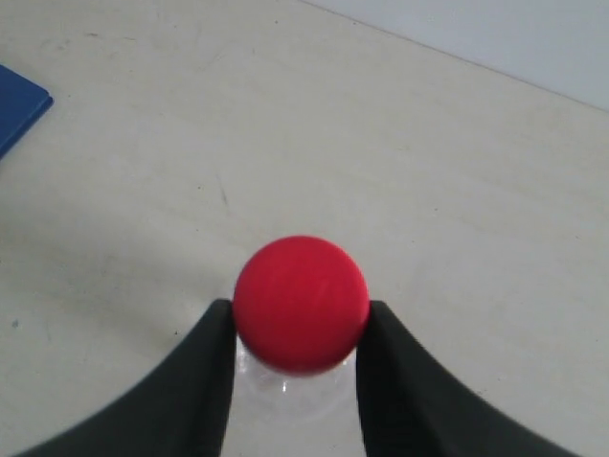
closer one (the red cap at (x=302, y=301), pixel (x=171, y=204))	red cap at (x=302, y=301)
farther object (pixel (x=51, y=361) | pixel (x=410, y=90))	pixel (x=410, y=90)
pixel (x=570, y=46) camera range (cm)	38.0
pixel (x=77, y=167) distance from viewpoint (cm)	36.2
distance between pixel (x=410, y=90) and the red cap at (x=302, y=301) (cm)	35.7
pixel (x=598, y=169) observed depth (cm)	41.1
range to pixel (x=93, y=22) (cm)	41.4
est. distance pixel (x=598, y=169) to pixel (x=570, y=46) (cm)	10.8
